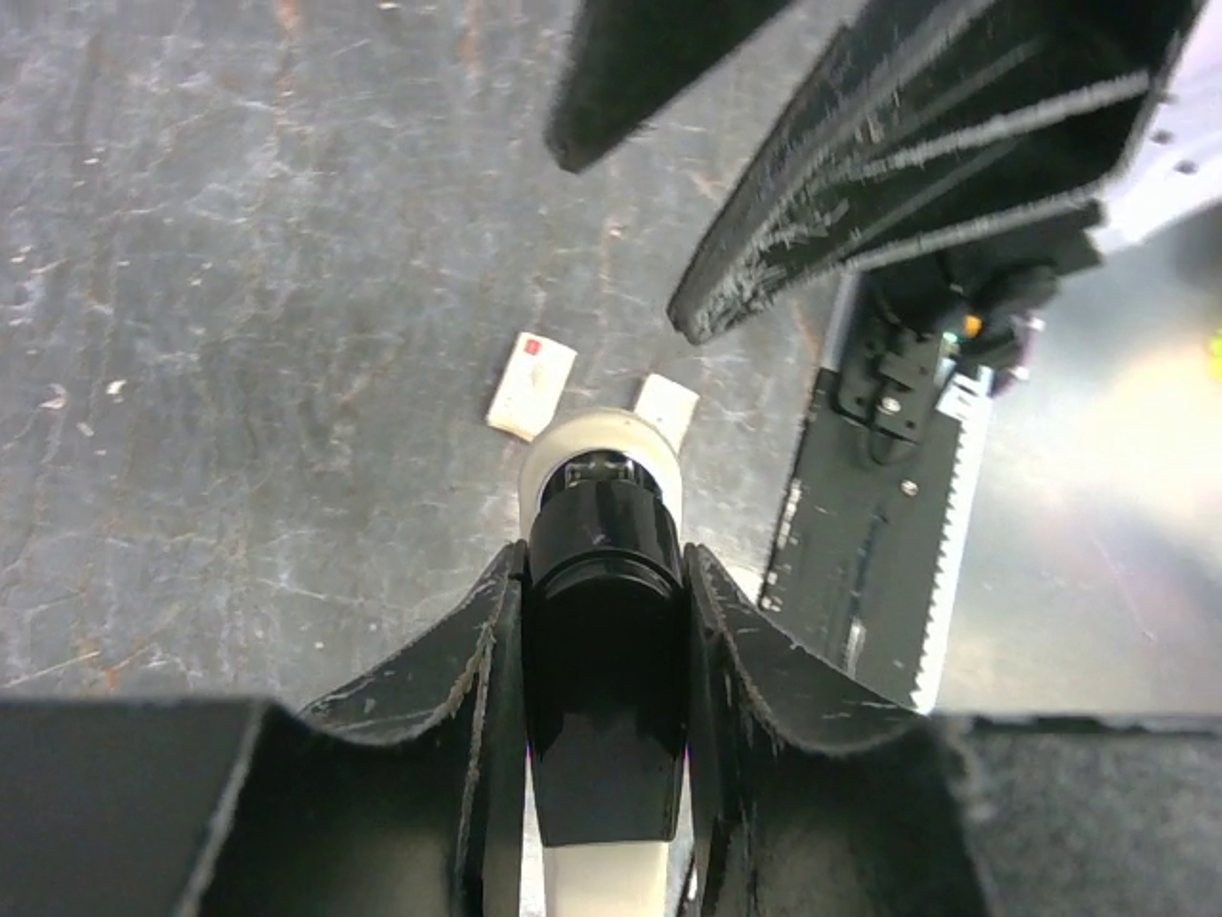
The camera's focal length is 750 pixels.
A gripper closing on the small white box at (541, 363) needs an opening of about 31 mm.
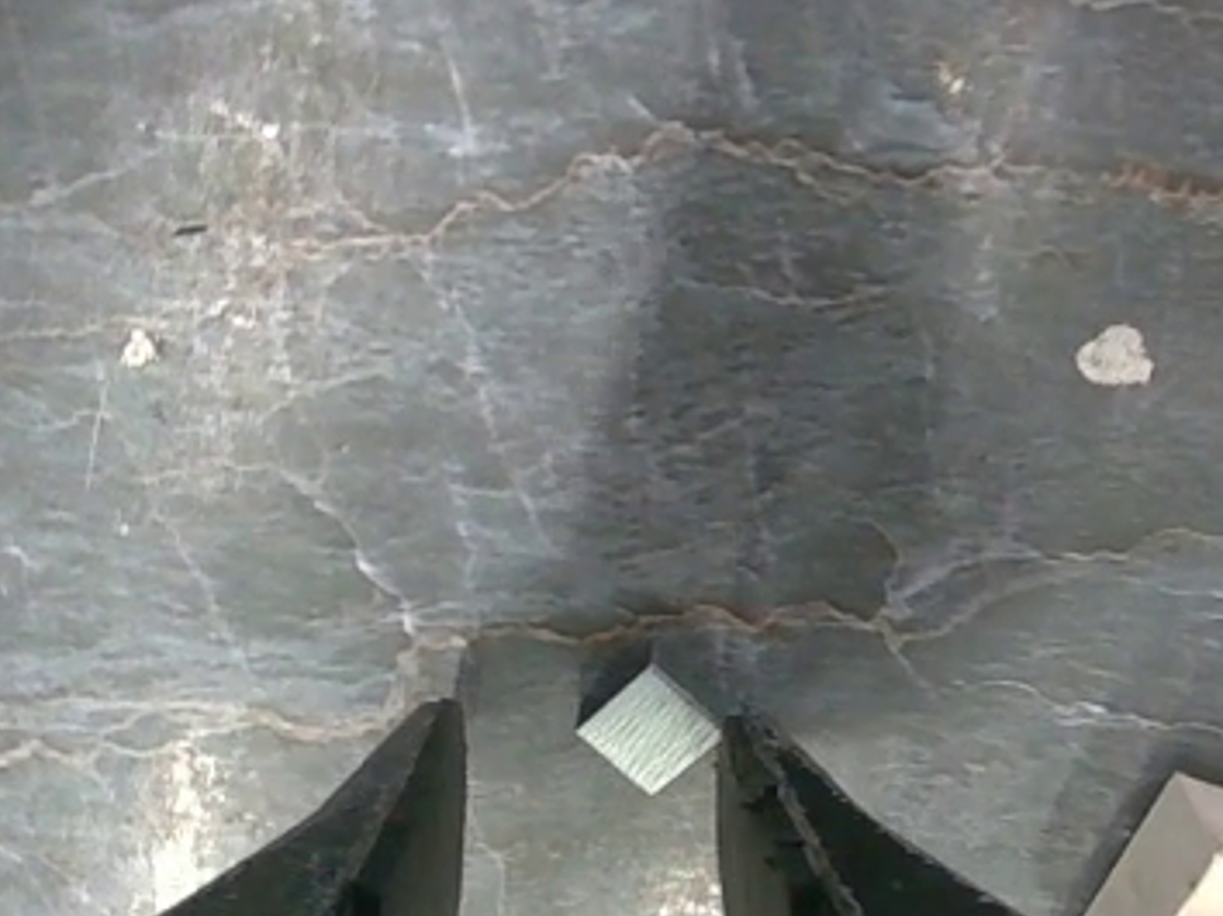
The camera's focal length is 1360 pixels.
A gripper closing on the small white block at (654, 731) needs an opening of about 12 mm.
